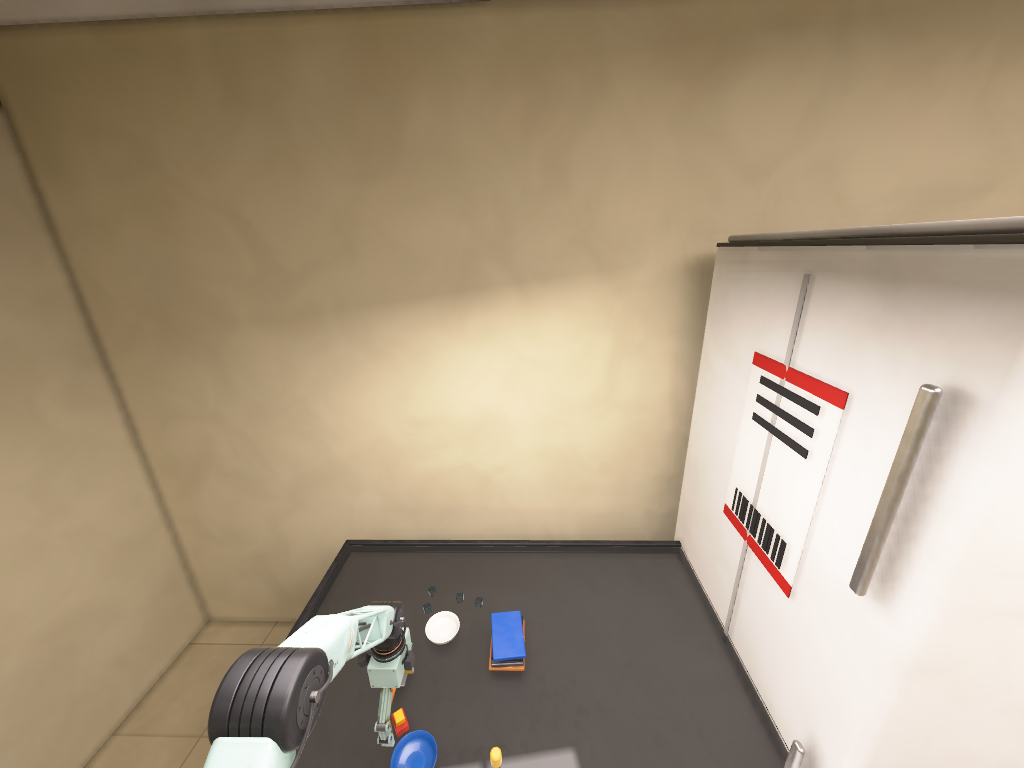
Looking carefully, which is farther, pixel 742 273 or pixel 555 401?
pixel 555 401

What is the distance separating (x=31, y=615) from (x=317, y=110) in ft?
7.70

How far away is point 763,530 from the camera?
44.69 inches

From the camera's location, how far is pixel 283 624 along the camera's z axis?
93.35 inches

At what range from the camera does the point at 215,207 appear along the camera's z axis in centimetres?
158.6

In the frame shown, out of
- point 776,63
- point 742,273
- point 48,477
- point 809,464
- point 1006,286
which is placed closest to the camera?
point 1006,286

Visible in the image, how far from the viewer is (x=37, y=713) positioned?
5.146 feet

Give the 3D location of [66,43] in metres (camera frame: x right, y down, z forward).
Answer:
(-1.658, -1.268, 1.411)

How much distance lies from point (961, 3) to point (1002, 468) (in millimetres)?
1776

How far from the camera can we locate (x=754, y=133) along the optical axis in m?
1.44

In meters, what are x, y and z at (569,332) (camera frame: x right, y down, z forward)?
(0.260, -0.233, 1.716)

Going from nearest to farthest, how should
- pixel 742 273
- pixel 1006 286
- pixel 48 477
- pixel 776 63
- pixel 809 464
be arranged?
pixel 1006 286 → pixel 809 464 → pixel 742 273 → pixel 776 63 → pixel 48 477

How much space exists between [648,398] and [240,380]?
1.98 metres

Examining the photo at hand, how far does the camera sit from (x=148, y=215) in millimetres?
1605

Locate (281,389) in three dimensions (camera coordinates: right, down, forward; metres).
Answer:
(-1.128, 0.027, 1.855)

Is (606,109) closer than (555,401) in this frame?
Yes

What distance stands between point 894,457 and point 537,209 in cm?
134.3

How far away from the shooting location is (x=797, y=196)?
4.936 feet

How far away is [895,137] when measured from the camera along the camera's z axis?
1.43 m

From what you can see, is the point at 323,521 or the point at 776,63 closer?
the point at 776,63

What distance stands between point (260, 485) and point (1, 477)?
2.850ft

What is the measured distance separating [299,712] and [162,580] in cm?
236.5

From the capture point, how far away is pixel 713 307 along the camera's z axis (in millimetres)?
1436
